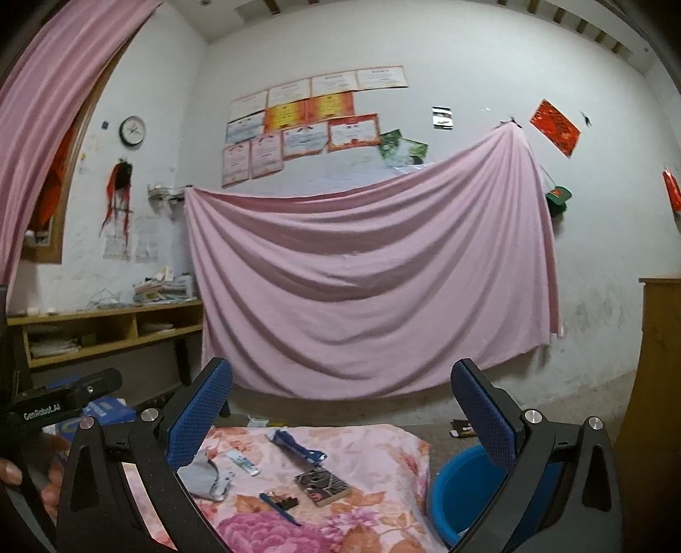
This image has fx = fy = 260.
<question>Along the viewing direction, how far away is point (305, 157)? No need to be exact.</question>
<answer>~49 inches</answer>
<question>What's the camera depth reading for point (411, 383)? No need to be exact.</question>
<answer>~41 inches</answer>
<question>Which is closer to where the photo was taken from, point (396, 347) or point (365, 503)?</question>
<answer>Point (365, 503)</answer>
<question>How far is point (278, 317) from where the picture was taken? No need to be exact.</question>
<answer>~46 inches</answer>
